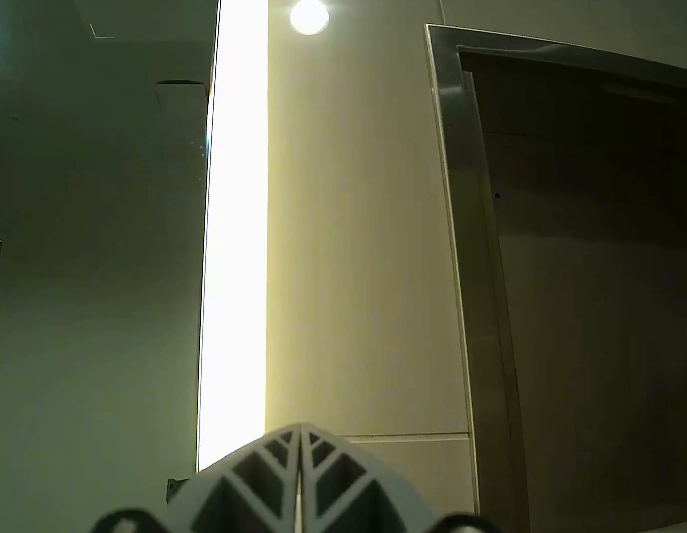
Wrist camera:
1. At what distance from the camera does point (123, 37) appear?
5.8 feet.
2. At what distance from the camera does point (27, 23) appear?
5.3 feet.
3. At what distance from the camera does point (170, 215) appear?
5.5 feet.
4. At what distance from the camera does point (22, 170) appear?
5.4 feet.
5. At what distance from the camera does point (625, 427) appear?
1.4 feet.
6. At what distance from the camera does point (462, 392) appear?
1.0 feet.
7. Using depth, how far is point (123, 37) from point (170, 215)?
2.4 feet.
8. How far is point (270, 37) from me, looking through this camera?
1.2 feet.
